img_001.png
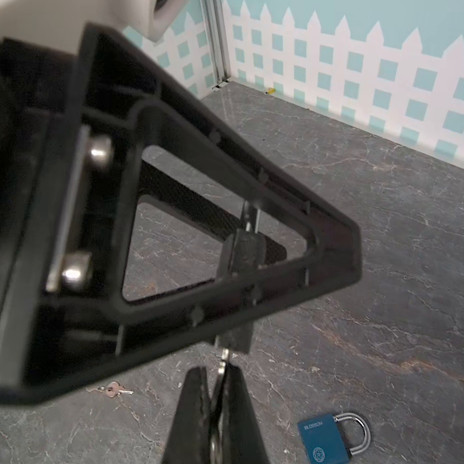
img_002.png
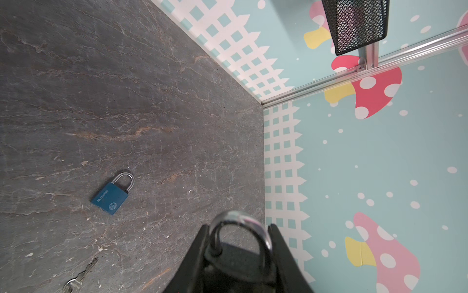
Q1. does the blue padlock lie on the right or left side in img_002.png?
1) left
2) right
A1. 1)

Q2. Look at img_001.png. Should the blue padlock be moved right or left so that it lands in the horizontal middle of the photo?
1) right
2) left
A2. 2)

